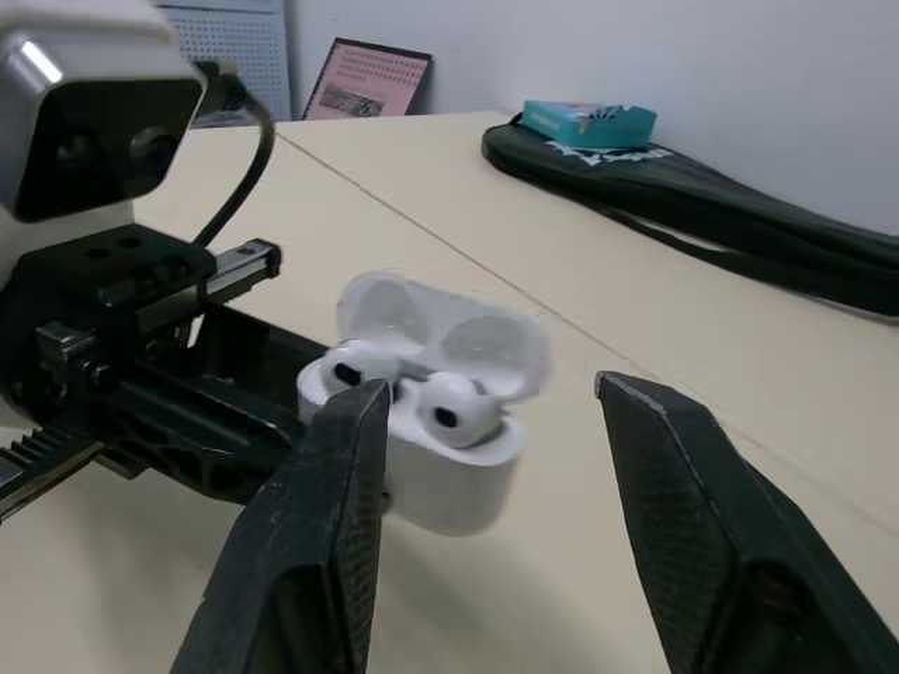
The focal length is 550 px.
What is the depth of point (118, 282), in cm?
12.6
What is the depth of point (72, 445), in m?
0.123
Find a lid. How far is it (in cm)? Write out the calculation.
Pixel: (441, 330)
Endpoints: (345, 291), (547, 372)
Size in the image = √((547 − 345)² + (372 − 291)²) = 218 px
Actual size ≈ 4.5 cm
Depth = focal length × actual size / size in the image = 550 × 4.5 / 218 = 11.4 cm
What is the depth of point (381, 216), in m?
0.459
